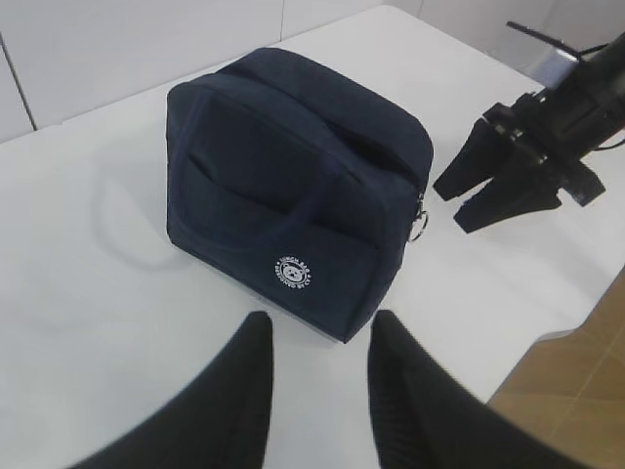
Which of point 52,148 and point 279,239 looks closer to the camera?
point 279,239

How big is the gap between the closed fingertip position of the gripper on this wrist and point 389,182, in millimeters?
223

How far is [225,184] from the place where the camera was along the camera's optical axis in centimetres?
36.8

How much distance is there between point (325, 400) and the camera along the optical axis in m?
0.409

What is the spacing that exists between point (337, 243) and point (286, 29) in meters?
0.527

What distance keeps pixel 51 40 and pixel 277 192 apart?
344mm

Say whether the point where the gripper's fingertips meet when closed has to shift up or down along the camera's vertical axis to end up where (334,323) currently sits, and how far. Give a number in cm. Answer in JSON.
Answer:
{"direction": "down", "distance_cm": 5.4}

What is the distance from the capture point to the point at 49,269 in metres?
0.457

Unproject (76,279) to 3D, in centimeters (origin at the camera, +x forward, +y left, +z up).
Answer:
(45.3, 22.1, -5.7)

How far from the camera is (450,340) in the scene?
462 mm

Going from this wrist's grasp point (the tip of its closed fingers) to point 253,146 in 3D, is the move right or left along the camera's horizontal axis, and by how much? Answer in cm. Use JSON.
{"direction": "left", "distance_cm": 4.4}

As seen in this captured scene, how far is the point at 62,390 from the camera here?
38.8cm

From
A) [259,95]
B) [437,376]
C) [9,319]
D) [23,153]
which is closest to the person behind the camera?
[437,376]

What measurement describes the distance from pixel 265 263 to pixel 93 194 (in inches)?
9.30

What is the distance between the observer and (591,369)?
47.49 inches

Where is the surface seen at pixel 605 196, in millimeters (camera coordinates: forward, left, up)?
(627, -379, 29)

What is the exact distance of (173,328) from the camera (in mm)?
434

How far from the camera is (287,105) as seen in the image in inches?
13.09

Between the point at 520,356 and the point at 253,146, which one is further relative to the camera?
the point at 520,356

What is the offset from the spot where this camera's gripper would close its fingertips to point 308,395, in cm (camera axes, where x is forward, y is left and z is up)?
(29.0, 0.7, -11.4)

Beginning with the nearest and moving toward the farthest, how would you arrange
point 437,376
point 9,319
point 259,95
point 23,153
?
point 437,376 < point 259,95 < point 9,319 < point 23,153

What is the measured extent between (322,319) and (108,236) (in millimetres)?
236

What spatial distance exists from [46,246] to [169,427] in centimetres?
46.7

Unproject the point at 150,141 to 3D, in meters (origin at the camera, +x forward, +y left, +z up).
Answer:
(0.587, 0.197, 0.095)

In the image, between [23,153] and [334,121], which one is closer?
[334,121]

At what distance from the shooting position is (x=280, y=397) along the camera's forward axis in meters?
0.406

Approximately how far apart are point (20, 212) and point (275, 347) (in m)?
0.297
